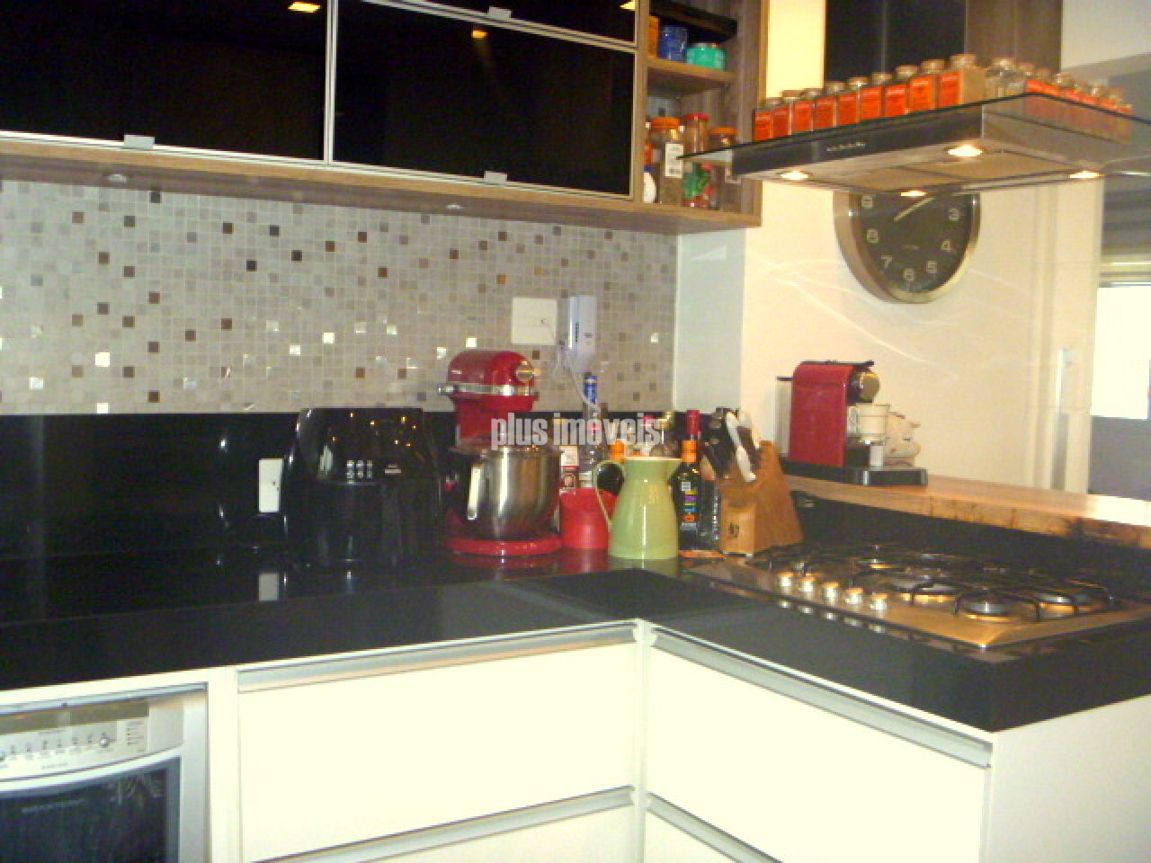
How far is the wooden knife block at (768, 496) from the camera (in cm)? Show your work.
Edge pixels: (761, 443), (761, 552)
Actual span ≈ 24.4 cm
Span in the image = 552 - 443 = 109 px
Focal length ≈ 1160 px
Depth = focal length × actual span / span in the image = 1160 × 24.4 / 109 = 259.7 cm
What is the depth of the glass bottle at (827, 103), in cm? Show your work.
Edge pixels: (831, 82), (823, 129)
Actual span ≈ 8.1 cm
Span in the image = √((831 - 823)² + (129 - 82)²) = 48 px
Depth = focal length × actual span / span in the image = 1160 × 8.1 / 48 = 195.8 cm
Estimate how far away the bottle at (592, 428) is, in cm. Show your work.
Edge pixels: (592, 372), (592, 483)
Actual span ≈ 25.9 cm
Span in the image = 483 - 372 = 111 px
Depth = focal length × actual span / span in the image = 1160 × 25.9 / 111 = 270.7 cm
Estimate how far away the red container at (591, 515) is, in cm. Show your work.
Edge pixels: (587, 487), (588, 552)
Actual span ≈ 14.2 cm
Span in the image = √((588 - 587)² + (552 - 487)²) = 65 px
Depth = focal length × actual span / span in the image = 1160 × 14.2 / 65 = 253.4 cm
